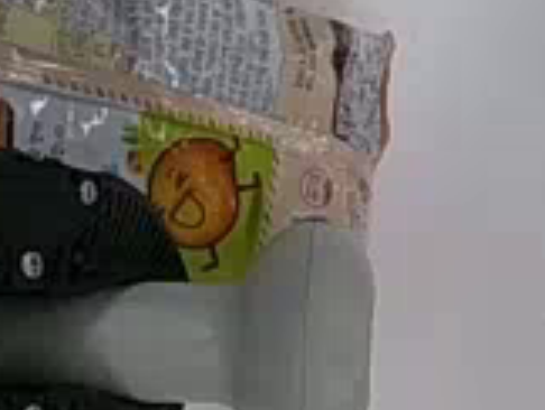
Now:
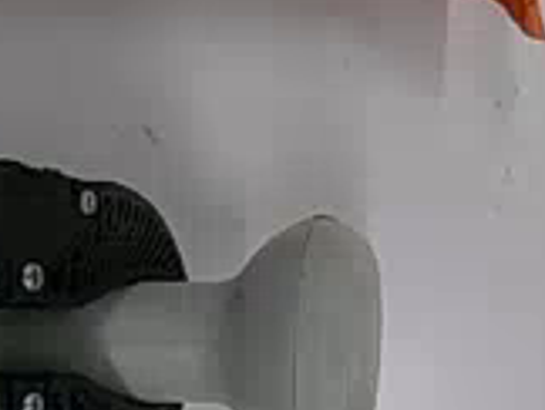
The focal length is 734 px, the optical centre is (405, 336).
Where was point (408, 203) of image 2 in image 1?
out of view
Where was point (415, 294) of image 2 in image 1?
out of view
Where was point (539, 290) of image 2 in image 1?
out of view
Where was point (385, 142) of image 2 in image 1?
out of view
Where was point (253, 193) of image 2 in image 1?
out of view
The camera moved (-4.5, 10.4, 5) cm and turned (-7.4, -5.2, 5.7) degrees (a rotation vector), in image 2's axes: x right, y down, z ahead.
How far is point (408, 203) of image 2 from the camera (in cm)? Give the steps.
Match in image 1: out of view, so can't triangulate
Depth by eye ≈ 30.6 cm
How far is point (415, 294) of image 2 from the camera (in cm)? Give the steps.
Match in image 1: out of view, so can't triangulate
Depth by eye ≈ 31.4 cm
